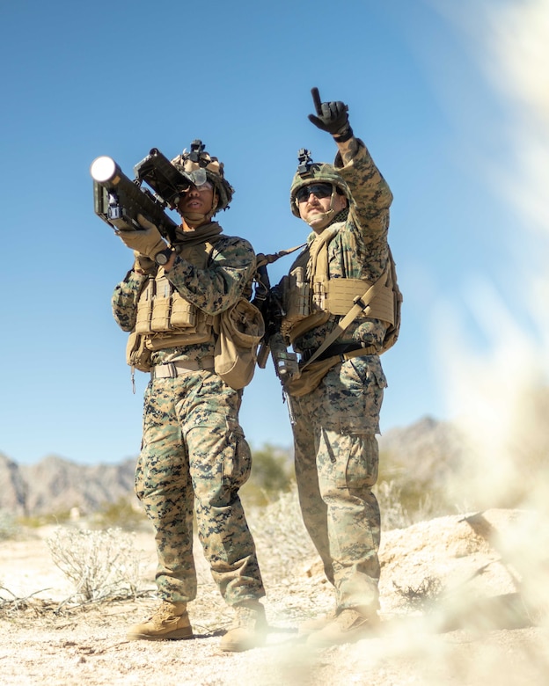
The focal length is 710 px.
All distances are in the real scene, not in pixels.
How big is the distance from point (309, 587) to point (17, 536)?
934 centimetres

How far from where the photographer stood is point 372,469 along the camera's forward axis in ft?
12.7

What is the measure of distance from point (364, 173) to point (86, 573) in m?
4.24

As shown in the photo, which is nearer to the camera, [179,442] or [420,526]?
[179,442]

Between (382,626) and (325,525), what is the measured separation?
692 millimetres

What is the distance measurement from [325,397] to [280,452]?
1876 centimetres

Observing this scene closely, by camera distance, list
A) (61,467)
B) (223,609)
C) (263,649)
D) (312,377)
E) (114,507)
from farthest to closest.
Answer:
(61,467), (114,507), (223,609), (312,377), (263,649)

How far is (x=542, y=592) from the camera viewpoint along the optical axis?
13.3 feet

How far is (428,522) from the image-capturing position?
20.3 ft

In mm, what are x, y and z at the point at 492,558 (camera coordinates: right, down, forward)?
(1690, 1669, 5508)

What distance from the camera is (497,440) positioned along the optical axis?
8.13ft

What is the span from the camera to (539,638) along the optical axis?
3285 mm

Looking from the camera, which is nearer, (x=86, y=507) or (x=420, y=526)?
(x=420, y=526)

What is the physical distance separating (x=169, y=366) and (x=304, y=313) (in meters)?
0.84

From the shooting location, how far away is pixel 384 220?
153 inches

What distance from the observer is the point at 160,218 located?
4086mm

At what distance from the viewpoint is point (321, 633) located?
11.6 feet

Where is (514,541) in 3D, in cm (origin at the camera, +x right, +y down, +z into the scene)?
(173, 143, 512)

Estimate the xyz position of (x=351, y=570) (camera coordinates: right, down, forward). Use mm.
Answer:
(406, 1199, 3742)

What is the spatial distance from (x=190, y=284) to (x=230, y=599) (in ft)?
5.46

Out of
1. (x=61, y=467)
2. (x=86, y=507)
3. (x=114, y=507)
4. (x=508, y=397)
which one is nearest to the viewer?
(x=508, y=397)

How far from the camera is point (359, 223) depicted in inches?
154
